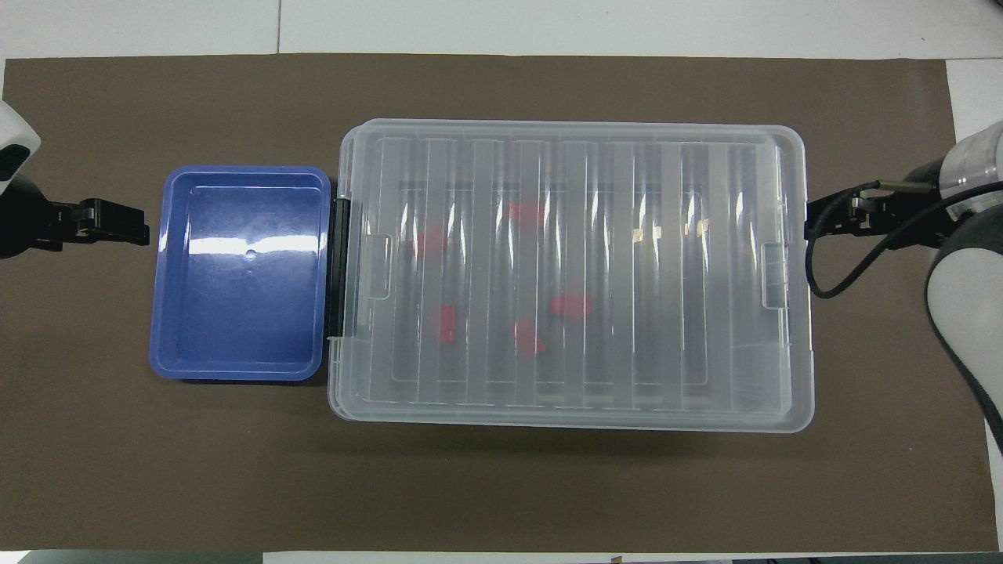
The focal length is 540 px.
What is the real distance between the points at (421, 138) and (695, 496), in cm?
66.3
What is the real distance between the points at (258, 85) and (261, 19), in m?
0.121
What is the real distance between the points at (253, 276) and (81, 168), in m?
0.349
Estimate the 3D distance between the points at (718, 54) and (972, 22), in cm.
43.6
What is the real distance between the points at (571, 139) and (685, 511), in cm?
57.9
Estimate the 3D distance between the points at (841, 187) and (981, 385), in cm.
68.2
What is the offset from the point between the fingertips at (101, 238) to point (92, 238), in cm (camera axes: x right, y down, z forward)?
4.1, 0.5, -6.5
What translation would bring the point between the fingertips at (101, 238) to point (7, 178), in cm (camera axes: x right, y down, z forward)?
5.9, -2.9, -17.0
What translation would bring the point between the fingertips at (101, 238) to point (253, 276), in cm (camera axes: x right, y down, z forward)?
2.5, 3.7, 29.0
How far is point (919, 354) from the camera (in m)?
0.844
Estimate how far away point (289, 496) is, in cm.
81.7
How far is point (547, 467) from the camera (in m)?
0.824
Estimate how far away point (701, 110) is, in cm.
88.8
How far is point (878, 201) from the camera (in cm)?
47.7
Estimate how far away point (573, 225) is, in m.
0.692
